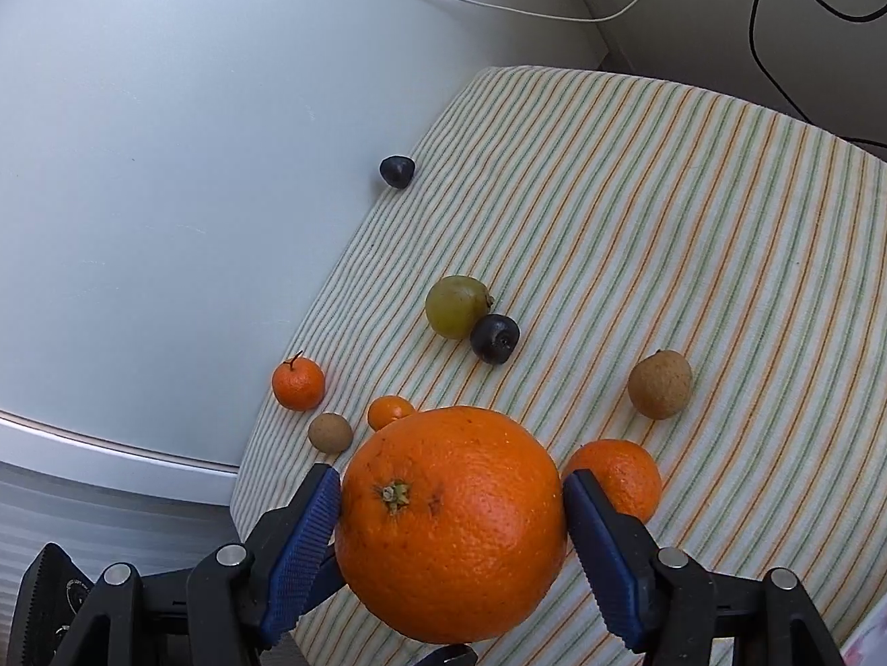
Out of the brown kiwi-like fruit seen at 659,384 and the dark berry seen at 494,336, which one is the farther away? dark berry
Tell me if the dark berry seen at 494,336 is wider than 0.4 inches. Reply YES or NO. YES.
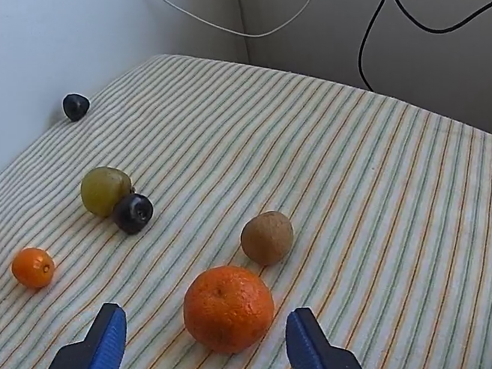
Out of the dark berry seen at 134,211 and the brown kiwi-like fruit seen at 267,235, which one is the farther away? dark berry
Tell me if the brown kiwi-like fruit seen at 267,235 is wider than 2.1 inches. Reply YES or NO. NO.
